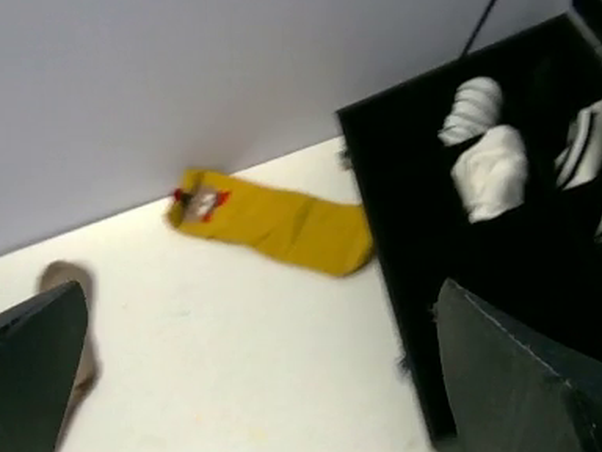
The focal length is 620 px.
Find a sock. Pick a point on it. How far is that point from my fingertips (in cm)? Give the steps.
Where the fingertips would meet: pixel (258, 299), depth ≈ 14.9 cm
Sock: pixel (311, 233), depth ≈ 65.4 cm
Ahead = object depth − fingertip depth = 65.4 − 14.9 = 50.5 cm
Right of the fingertips ≈ 3.7 cm
Down from the fingertips ≈ -0.8 cm
Straight-line distance = √(ahead² + right² + down²) = √(50.5² + 3.7² + (-0.8)²) = 50.6 cm
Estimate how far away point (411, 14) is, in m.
0.602
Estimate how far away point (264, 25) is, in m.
0.598
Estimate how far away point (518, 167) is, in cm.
54.8
